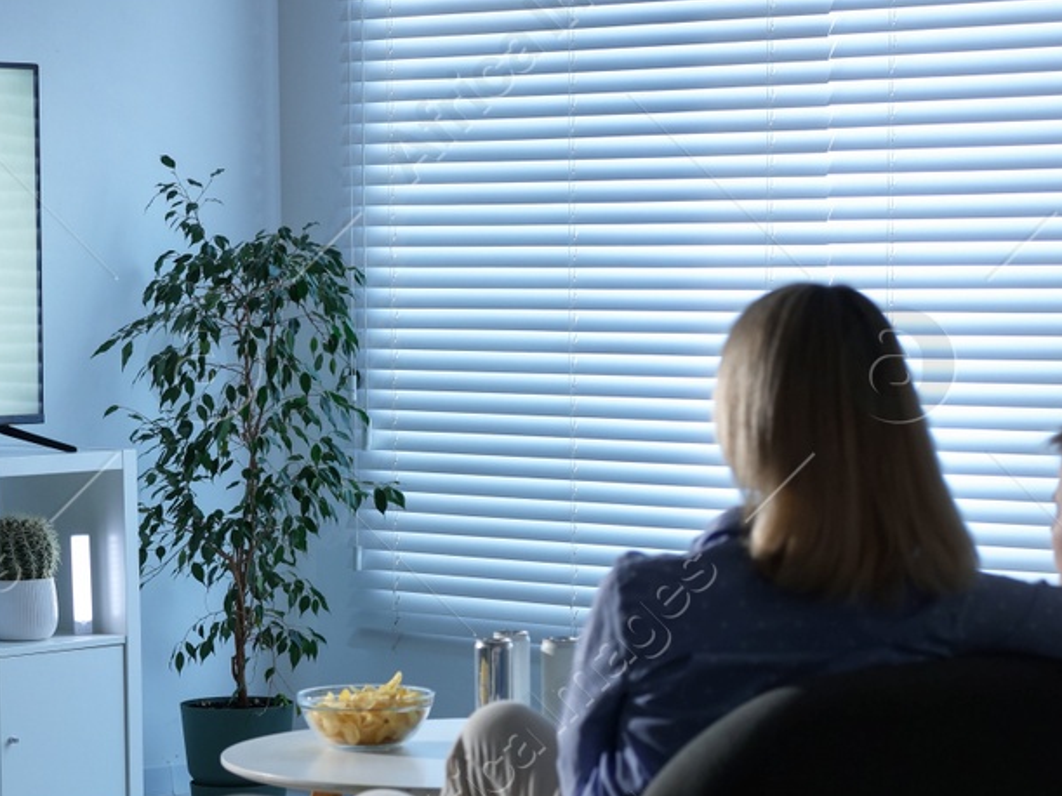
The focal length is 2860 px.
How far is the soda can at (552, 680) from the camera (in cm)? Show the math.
Edges: (570, 636), (556, 725)
Real size ≈ 14.1 cm
Size in pixels = √((570 − 556)² + (725 − 636)²) = 90 px
Distance = focal length × real size / size in pixels = 2860 × 14.1 / 90 = 448.1 cm
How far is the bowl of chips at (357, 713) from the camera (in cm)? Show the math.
Edges: (305, 719), (433, 695)
Real size ≈ 19.7 cm
Size in pixels = √((433 − 305)² + (719 − 695)²) = 130 px
Distance = focal length × real size / size in pixels = 2860 × 19.7 / 130 = 433.4 cm
